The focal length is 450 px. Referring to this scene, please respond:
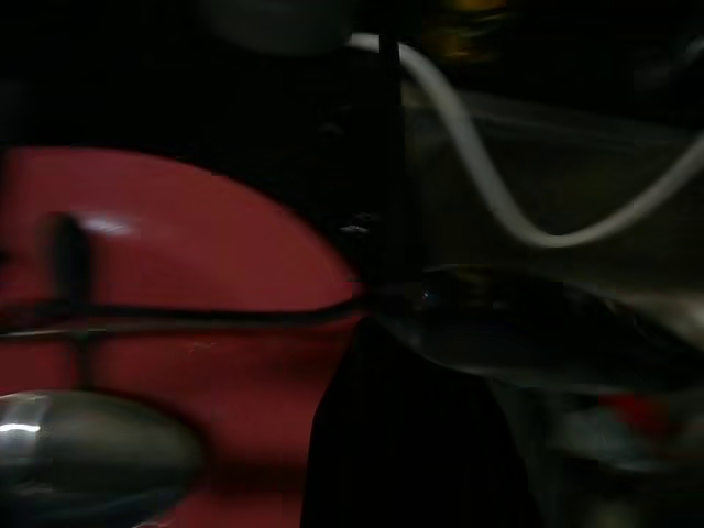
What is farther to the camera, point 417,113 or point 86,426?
point 417,113

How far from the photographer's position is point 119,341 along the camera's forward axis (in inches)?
5.42

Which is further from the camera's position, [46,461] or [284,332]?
[46,461]

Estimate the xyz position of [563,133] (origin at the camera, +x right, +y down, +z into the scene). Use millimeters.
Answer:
(176, -107, 382)

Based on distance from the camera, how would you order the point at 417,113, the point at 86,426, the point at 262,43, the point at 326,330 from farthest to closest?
the point at 417,113, the point at 262,43, the point at 86,426, the point at 326,330

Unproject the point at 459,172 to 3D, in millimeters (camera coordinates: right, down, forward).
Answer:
(83, -71, 365)

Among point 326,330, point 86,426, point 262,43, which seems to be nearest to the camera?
point 326,330

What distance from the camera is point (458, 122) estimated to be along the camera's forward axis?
0.343m

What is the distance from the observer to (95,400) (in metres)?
0.142

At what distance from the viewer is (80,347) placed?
13.8 cm

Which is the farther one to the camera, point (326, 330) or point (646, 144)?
point (646, 144)

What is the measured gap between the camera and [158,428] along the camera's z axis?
132 mm

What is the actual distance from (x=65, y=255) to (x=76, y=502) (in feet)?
0.317

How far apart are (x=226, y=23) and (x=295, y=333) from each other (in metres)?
0.236

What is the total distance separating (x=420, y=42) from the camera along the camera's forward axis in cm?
35.8

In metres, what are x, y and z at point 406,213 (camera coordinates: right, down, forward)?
(0.020, -0.019, 0.186)

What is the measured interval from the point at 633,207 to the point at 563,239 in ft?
0.249

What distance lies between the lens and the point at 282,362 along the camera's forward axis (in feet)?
0.402

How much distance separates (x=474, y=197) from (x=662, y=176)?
18.8 cm

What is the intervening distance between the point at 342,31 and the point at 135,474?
0.287 meters

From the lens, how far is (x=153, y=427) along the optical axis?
0.135 meters

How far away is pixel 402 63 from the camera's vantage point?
330 mm
